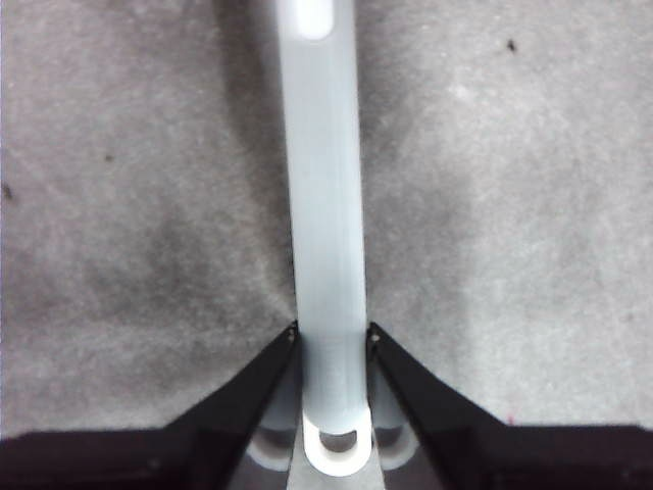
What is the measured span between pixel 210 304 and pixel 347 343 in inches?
1.61

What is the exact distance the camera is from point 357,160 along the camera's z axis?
4.43 inches

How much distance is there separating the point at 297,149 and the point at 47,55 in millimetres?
74

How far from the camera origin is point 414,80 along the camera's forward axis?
0.13 metres

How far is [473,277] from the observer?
13.6 centimetres

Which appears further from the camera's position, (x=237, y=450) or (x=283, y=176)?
(x=283, y=176)

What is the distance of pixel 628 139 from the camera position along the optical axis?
0.14 meters

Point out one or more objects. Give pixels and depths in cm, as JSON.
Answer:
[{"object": "cup brush", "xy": [325, 205], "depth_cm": 11.1}]

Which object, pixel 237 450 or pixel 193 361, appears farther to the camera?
pixel 193 361

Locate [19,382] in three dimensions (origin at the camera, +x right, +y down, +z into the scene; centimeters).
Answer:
(-8.6, 3.7, 12.7)

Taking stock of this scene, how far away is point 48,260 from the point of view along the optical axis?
0.13 m

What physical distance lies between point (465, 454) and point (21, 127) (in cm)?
13.3

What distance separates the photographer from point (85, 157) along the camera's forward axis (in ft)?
0.41

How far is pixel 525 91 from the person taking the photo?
0.440ft

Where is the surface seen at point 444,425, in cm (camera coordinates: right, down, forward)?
(1.9, 3.0, 7.8)

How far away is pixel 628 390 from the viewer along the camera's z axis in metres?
0.14

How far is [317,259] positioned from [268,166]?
3.3cm
